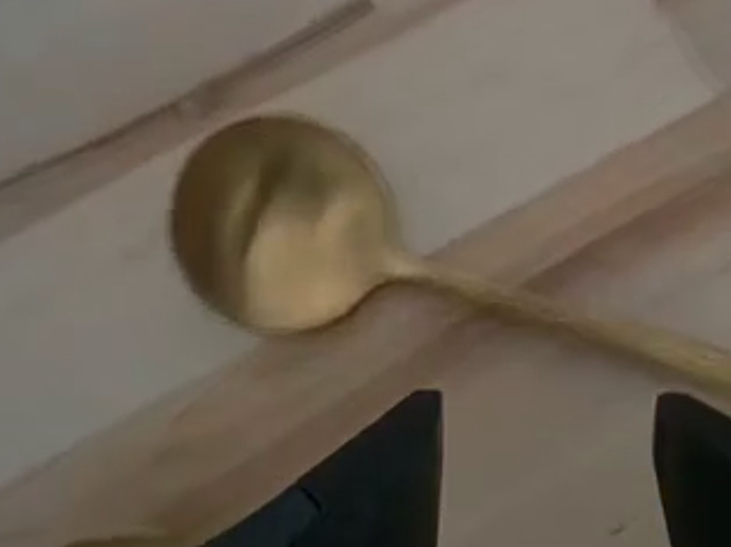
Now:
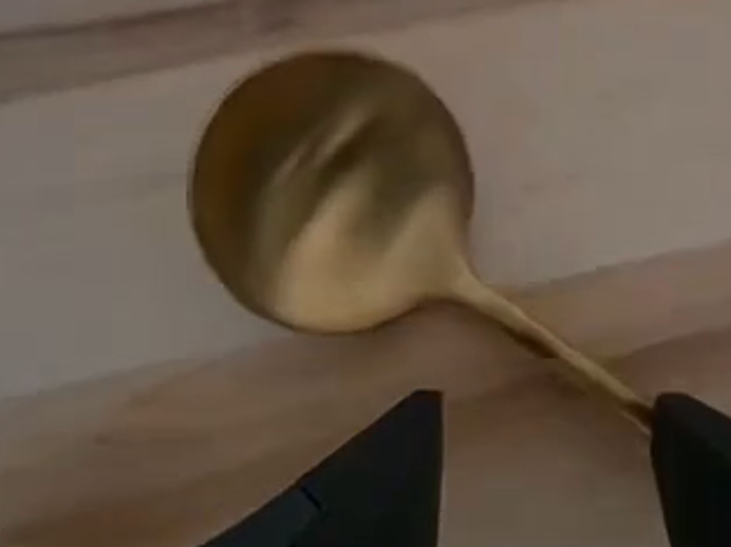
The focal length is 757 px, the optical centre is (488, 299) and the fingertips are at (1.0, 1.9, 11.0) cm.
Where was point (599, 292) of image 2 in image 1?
[513, 227]
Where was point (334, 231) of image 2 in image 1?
[281, 253]
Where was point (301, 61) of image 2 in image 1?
[223, 132]
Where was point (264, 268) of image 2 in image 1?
[239, 296]
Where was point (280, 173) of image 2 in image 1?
[228, 223]
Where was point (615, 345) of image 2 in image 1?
[535, 265]
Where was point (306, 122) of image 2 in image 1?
[232, 178]
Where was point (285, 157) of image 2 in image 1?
[227, 209]
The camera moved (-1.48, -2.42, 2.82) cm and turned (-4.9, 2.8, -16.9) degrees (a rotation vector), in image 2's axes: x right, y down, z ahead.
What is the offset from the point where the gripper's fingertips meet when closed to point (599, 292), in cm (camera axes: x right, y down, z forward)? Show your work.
Match in image 1: (513, 227)
Lens distortion: small
Without the rotation = (513, 227) rotated by (4.9, -2.8, 16.9) degrees = (506, 167)
Parallax in y = 167 - 292 = -125 px
Pixels from centre = 167 - 299 = -132 px
Depth = (focal length * move down - pixels from centre * move ahead) / parallax = (757 * (-2.42) - (-132) * 2.82) / (-125) = (-1831.94 - (-372.24)) / (-125) = -1459.7 / (-125) = 11.7 cm
Right of the camera = (x - centre x) * depth / focal length = (599 - 488) * 11.7 / 757 = 1.7 cm
Down from the camera = (y - centre y) * depth / focal length = (292 - 299) * 11.7 / 757 = -0.1 cm
From the fingertips = (right, down, depth) - fingertips = (1.7, -0.1, 11.7) - (1.0, 1.9, 11.0) = (0.7, -2.0, 0.7) cm
Between the fingers? maybe
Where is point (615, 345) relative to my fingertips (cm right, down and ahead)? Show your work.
Match in image 1: (535, 265)
Lens distortion: small
Without the rotation = (535, 265) rotated by (4.9, -2.8, 16.9) degrees = (516, 211)
Parallax in y = 211 - 345 = -134 px
Pixels from centre = 211 - 299 = -88 px
Depth = (focal length * move down - pixels from centre * move ahead) / parallax = (757 * (-2.42) - (-88) * 2.82) / (-134) = (-1831.94 - (-248.16)) / (-134) = -1583.78 / (-134) = 11.8 cm
Right of the camera = (x - centre x) * depth / focal length = (615 - 488) * 11.8 / 757 = 2.0 cm
Down from the camera = (y - centre y) * depth / focal length = (345 - 299) * 11.8 / 757 = 0.7 cm
From the fingertips = (right, down, depth) - fingertips = (2.0, 0.7, 11.8) - (1.0, 1.9, 11.0) = (1.0, -1.2, 0.8) cm
Between the fingers? maybe
